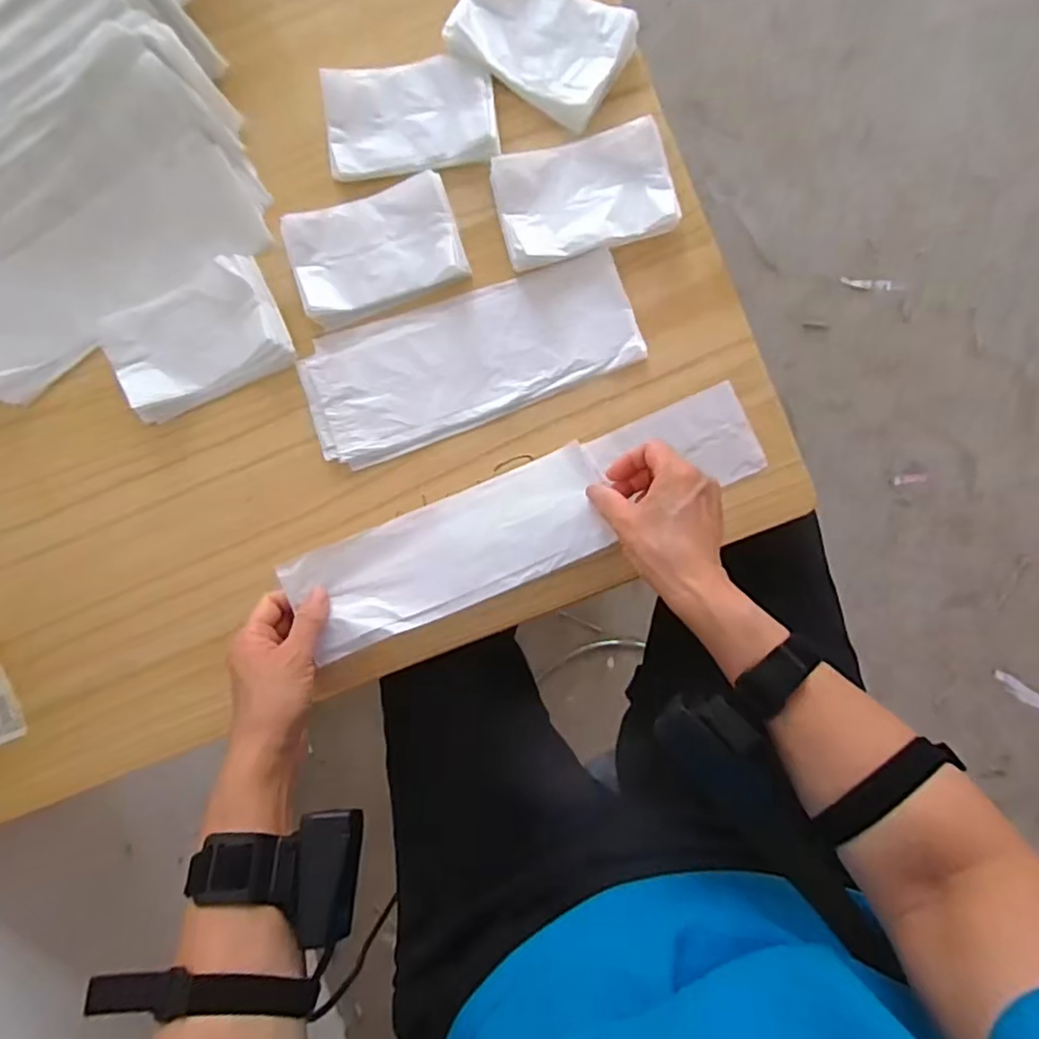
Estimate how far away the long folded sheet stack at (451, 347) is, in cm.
51.5
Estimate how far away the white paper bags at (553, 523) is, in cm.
49.7
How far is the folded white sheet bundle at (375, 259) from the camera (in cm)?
50.9
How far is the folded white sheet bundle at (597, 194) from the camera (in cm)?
50.1
